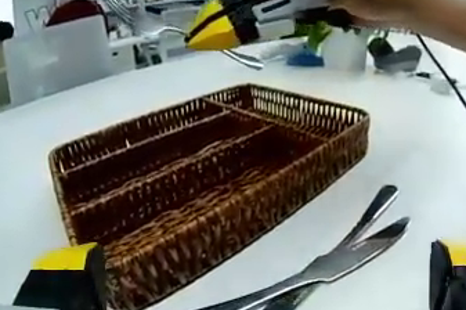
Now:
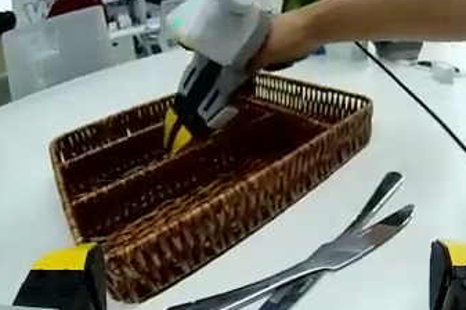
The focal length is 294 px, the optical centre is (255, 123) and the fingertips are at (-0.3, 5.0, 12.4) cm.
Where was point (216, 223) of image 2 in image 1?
[212, 235]
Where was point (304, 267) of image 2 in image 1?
[299, 279]
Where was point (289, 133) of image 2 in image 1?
[286, 146]
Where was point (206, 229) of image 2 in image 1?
[202, 241]
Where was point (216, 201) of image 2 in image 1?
[212, 213]
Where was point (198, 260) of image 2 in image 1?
[194, 272]
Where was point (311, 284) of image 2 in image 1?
[306, 295]
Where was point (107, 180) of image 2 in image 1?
[105, 191]
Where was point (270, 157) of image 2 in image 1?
[266, 170]
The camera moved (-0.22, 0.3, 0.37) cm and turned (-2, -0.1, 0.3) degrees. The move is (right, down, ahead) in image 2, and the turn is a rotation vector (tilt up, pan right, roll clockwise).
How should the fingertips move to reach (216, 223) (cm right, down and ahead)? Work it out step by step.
Match in image 1: (212, 235)
Lens distortion: small
With the camera's turn undone = (212, 235) rotated by (2, 0.1, -0.3) degrees = (214, 224)
Disparity in x = 214 − 216 = -2 px, too small to triangulate
Estimated depth ≈ 20.6 cm
Right of the camera ≈ -2.9 cm
Down from the camera ≈ 7.3 cm
From the fingertips = (right, down, depth) − fingertips = (-2.9, 7.3, 20.6) − (-0.3, 5.0, 12.4) = (-2.6, 2.3, 8.2) cm
Would the fingertips close on that exact spot? no
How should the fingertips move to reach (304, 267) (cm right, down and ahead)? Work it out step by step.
Match in image 1: (299, 279)
Lens distortion: too large to triangulate
Estimated depth ≈ 20.0 cm
Right of the camera ≈ 3.6 cm
Down from the camera ≈ 10.8 cm
From the fingertips = (right, down, depth) − fingertips = (3.6, 10.8, 20.0) − (-0.3, 5.0, 12.4) = (3.9, 5.8, 7.6) cm
Would the fingertips close on that exact spot? no
